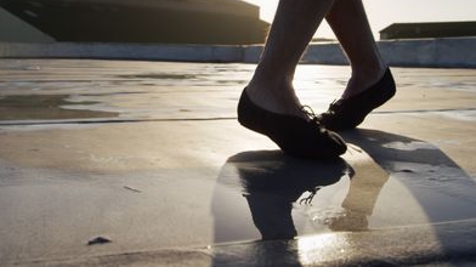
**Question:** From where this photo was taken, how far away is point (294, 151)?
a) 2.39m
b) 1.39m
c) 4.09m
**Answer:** b

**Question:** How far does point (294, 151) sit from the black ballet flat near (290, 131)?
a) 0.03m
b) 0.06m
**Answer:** a

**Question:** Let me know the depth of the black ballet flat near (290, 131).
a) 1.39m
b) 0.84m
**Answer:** a

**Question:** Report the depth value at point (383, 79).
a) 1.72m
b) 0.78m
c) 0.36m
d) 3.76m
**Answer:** a

